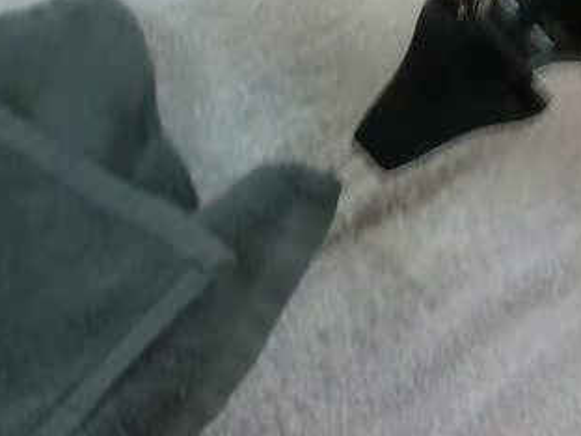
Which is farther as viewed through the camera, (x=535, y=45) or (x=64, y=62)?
(x=64, y=62)

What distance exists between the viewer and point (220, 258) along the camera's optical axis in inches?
16.93

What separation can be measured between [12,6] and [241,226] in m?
0.14

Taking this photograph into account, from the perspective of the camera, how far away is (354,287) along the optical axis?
1.490 feet

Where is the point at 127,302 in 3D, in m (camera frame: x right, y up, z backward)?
(-0.059, -0.031, -0.411)

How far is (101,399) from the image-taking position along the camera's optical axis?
38.6cm

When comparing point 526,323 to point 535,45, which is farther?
point 526,323

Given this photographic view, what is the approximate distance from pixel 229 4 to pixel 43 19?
0.09 metres

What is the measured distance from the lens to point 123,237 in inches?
16.75

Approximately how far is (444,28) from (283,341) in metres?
0.14

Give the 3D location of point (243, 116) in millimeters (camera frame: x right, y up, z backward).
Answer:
(-20, 43, -482)

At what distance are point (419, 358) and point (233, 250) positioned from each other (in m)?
0.08

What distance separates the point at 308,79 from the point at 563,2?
0.18 m

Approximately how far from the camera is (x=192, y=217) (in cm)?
44.0

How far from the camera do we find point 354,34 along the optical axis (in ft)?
1.74

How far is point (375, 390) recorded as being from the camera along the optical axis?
0.43m

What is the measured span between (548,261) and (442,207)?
2.01 inches

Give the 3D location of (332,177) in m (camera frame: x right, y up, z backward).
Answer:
(0.018, 0.017, -0.476)

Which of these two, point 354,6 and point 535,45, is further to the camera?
point 354,6

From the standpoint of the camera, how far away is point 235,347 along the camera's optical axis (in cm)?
42.0

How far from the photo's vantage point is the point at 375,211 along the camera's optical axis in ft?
1.57
